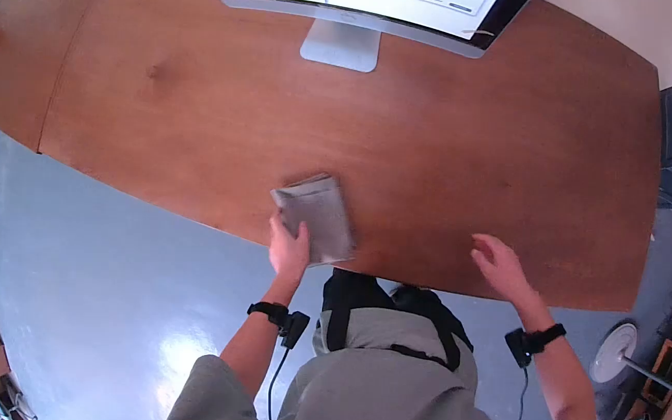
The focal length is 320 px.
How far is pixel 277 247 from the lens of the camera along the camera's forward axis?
584 millimetres

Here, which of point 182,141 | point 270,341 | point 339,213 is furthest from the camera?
point 182,141

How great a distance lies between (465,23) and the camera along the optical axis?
1.412 ft

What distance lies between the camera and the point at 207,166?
701 mm

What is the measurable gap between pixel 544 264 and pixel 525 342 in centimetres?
26.5

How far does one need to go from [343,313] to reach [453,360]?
0.682 ft

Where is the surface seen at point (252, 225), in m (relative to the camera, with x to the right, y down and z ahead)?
(-0.186, 0.037, 0.690)

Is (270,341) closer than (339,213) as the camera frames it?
Yes

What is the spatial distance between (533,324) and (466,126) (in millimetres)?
425

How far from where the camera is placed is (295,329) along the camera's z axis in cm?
51.8

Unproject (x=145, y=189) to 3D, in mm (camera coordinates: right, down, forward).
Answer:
(-500, -40, 723)

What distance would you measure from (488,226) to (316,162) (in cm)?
39.3

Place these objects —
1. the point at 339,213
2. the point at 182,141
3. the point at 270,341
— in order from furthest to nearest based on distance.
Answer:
the point at 182,141 → the point at 339,213 → the point at 270,341

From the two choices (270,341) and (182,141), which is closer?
(270,341)

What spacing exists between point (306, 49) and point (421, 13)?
0.294 m

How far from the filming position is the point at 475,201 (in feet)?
2.050

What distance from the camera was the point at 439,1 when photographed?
1.305ft

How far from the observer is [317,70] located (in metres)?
0.656

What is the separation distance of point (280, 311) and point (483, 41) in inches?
23.34

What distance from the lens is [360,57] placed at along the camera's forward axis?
2.092ft

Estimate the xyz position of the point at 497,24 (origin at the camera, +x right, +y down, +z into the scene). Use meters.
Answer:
(0.265, -0.297, 0.401)

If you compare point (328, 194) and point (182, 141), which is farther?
point (182, 141)

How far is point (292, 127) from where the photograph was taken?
26.37 inches
